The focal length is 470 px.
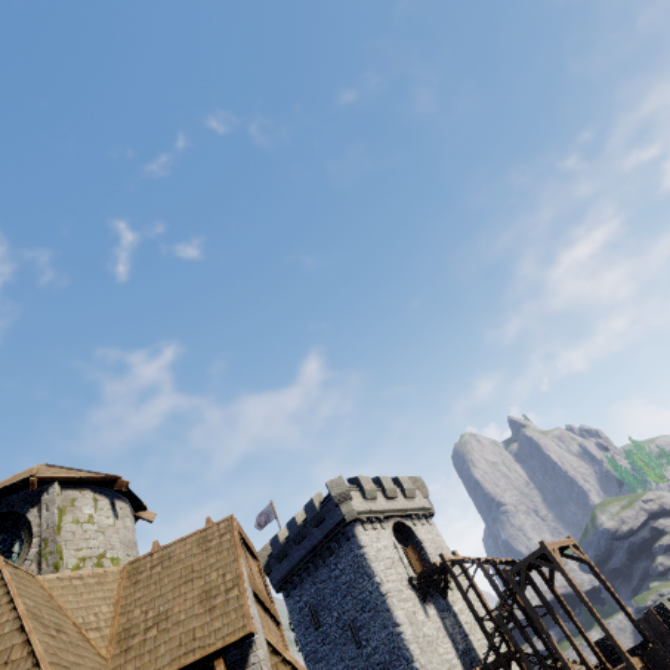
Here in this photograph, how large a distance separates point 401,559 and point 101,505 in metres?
27.5

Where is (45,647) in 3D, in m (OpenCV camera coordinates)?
(-4.68, 5.05, 7.59)

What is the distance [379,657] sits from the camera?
3236cm

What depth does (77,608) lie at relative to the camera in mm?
10699

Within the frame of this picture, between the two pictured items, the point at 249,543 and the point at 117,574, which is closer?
the point at 117,574

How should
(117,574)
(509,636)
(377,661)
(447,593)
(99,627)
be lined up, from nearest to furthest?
(99,627) → (117,574) → (509,636) → (377,661) → (447,593)

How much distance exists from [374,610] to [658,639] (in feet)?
51.0

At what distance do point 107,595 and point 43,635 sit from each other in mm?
3589

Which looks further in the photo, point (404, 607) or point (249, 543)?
point (404, 607)

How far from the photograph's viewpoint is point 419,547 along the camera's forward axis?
38979 mm

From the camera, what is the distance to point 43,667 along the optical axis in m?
6.77

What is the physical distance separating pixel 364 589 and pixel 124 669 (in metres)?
27.6

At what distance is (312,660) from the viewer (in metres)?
36.0

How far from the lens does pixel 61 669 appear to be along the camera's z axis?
7392 mm

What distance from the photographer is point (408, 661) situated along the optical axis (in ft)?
101

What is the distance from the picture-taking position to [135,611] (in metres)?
10.8

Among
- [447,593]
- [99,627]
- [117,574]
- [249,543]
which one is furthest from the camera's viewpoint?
[447,593]

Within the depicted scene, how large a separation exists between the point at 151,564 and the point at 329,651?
28.7 meters

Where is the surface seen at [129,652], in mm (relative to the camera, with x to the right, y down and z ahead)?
(-4263, 6575, 9854)

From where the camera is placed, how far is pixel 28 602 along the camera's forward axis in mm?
8878

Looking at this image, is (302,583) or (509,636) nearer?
(509,636)

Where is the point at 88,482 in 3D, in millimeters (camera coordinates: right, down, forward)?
(-7373, 4513, 13778)

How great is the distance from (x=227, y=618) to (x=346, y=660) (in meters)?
29.2
